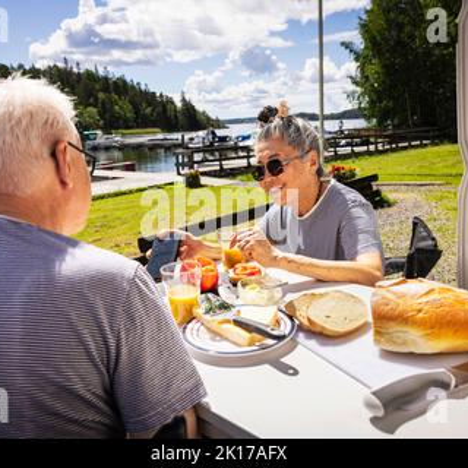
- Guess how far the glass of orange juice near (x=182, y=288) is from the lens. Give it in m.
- 1.144 m
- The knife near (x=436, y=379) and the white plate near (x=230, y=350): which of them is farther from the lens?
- the white plate
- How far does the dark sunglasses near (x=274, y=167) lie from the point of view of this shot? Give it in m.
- 1.552 m
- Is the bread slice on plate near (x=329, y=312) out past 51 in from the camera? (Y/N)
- N
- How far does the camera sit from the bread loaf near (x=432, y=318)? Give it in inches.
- 34.6 in
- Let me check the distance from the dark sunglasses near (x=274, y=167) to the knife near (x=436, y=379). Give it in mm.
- 862 mm
